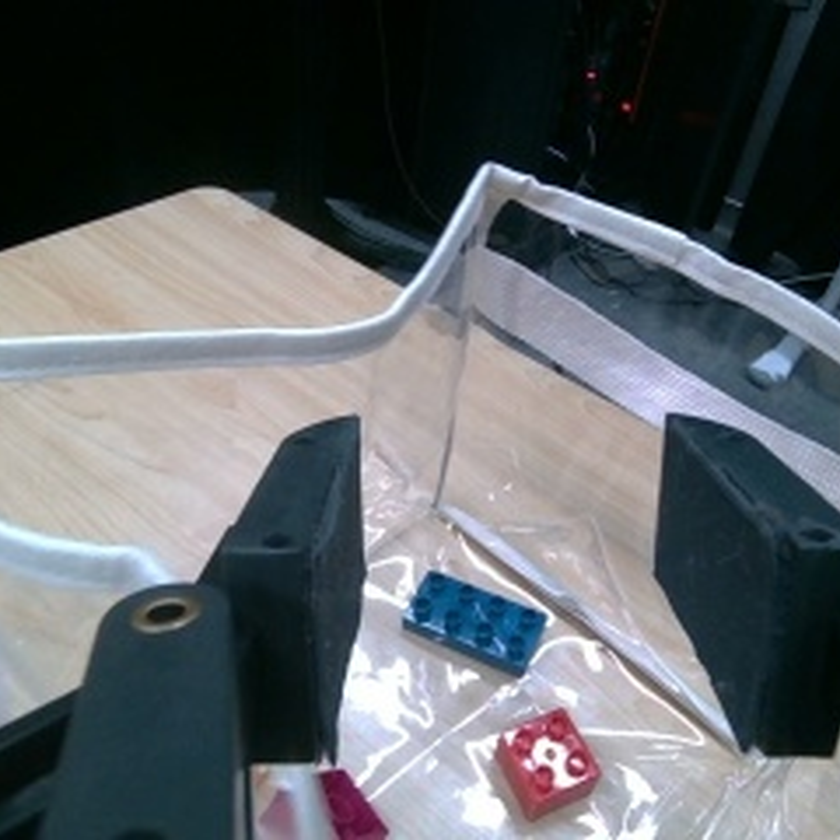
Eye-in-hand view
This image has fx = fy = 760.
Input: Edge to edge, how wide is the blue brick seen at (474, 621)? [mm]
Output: 31 millimeters
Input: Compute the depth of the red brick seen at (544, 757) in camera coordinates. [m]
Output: 0.309 meters
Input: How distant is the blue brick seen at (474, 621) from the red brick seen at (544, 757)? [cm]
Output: 7.2 centimeters
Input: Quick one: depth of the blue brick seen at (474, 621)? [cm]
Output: 36.1 centimeters
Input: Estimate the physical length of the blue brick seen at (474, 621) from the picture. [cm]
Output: 6.4 centimeters
